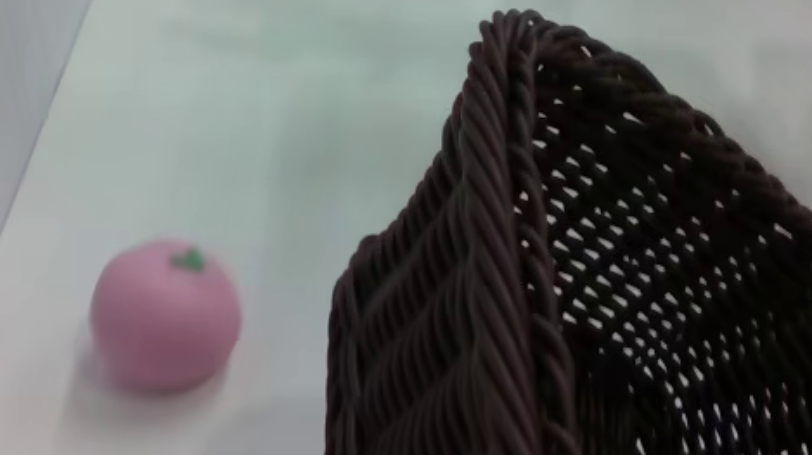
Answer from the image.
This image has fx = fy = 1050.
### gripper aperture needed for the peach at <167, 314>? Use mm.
63 mm

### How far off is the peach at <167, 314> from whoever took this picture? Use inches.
17.0 in

